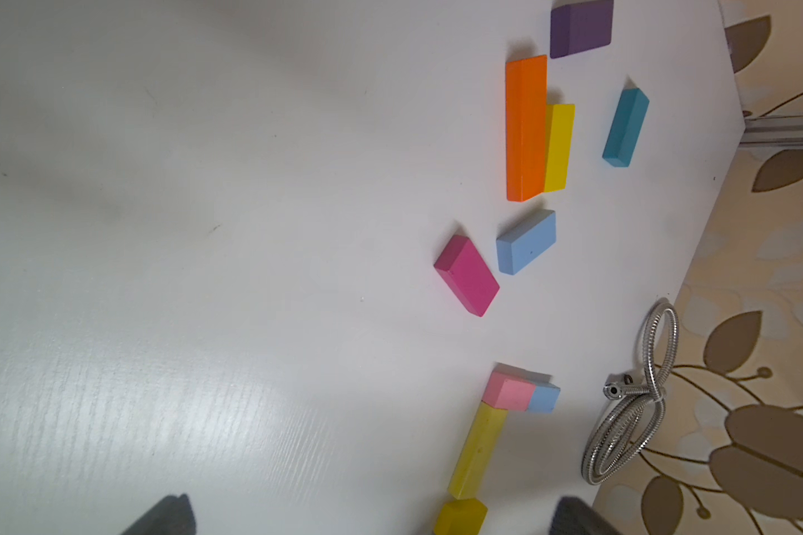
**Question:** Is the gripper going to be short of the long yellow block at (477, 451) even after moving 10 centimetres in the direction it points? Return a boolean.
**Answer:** true

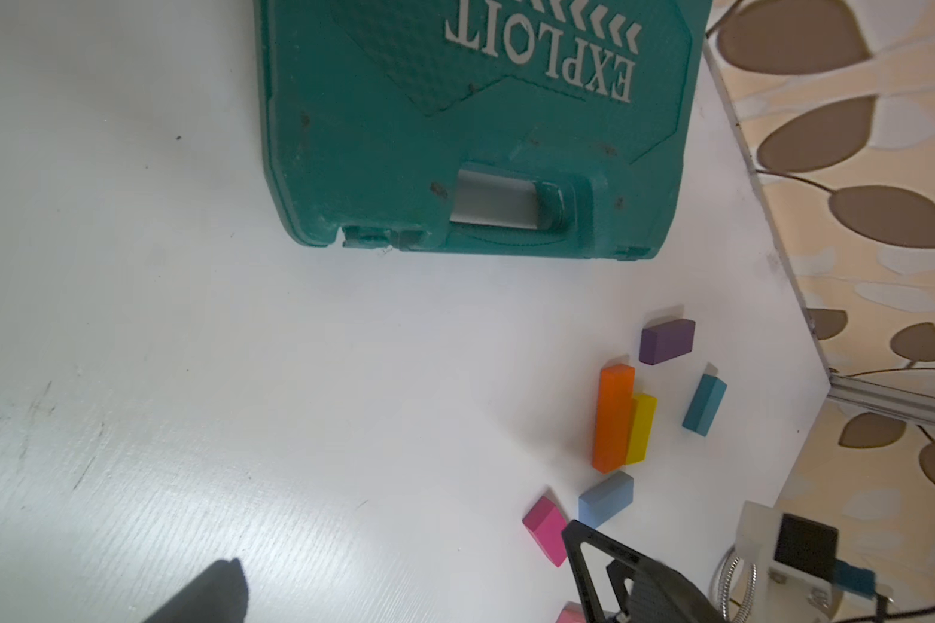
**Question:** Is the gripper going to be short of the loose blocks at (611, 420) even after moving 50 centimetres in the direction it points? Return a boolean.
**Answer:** false

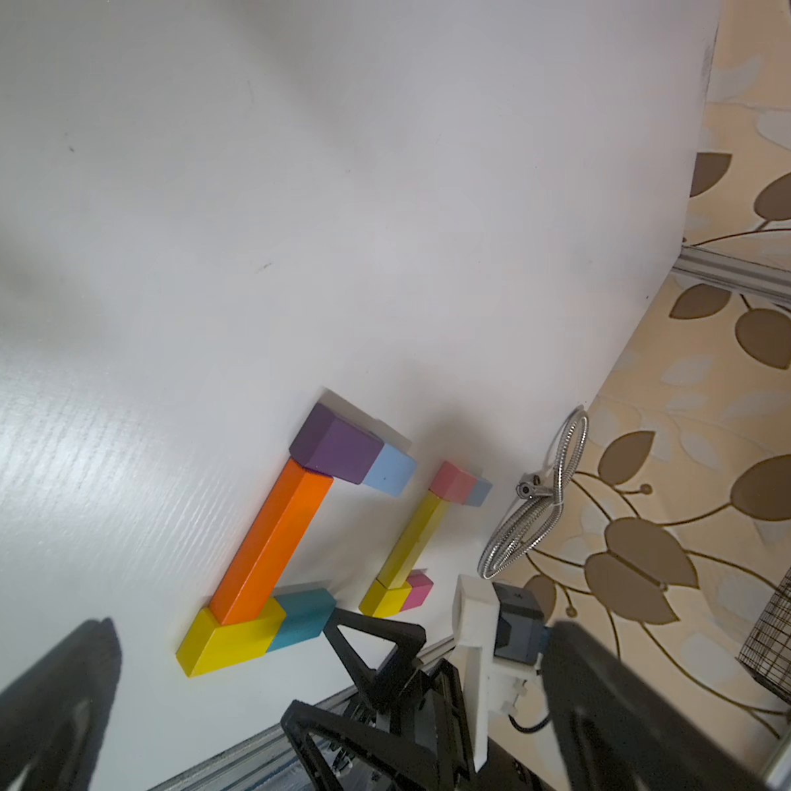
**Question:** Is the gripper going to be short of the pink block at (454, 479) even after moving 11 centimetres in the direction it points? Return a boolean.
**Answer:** true

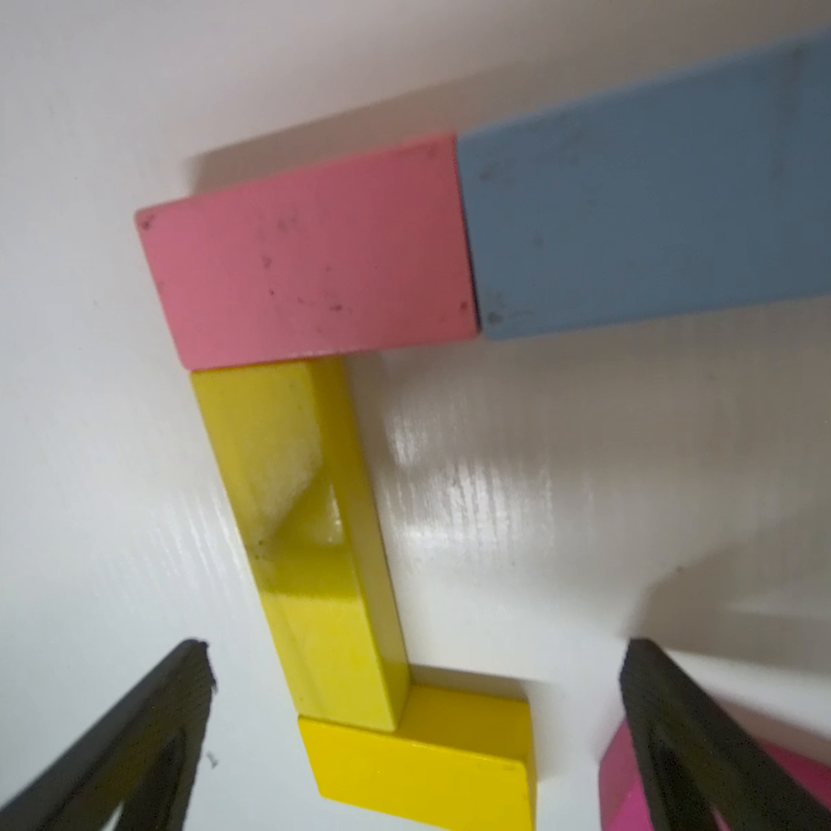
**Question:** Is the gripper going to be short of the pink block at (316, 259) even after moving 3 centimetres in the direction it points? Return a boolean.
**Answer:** false

